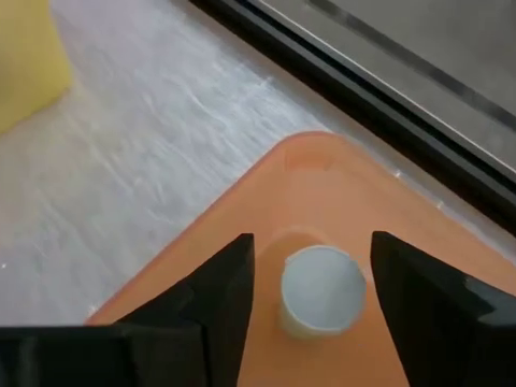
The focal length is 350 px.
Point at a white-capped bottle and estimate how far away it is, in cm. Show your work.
Location: (321, 290)
Edges: (323, 245), (323, 337)
Apparent size = 337 - 245 = 92 px
Actual size ~ 2.9 cm
Distance from the camera = focal length * actual size / apparent size = 350 * 2.9 / 92 = 11.0 cm
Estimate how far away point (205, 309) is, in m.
0.062
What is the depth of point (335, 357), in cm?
15.6
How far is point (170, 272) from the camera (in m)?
0.172
